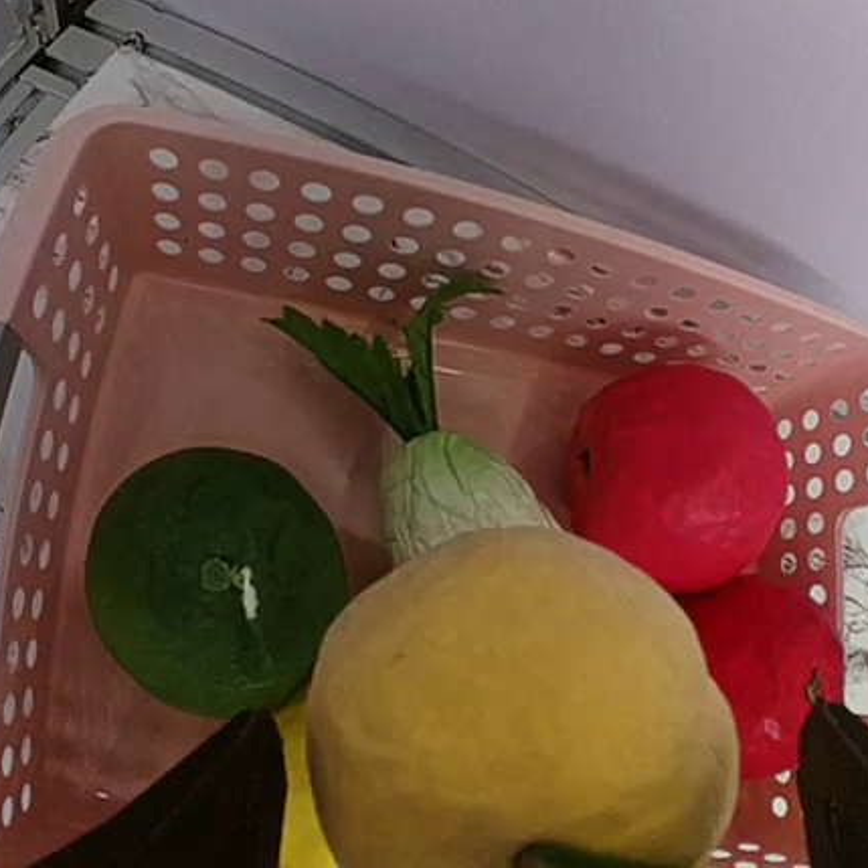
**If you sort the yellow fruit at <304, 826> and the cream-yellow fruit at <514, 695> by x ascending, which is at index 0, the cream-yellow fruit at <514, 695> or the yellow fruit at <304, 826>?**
the yellow fruit

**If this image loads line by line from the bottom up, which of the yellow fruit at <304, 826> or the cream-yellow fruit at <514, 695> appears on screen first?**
the yellow fruit

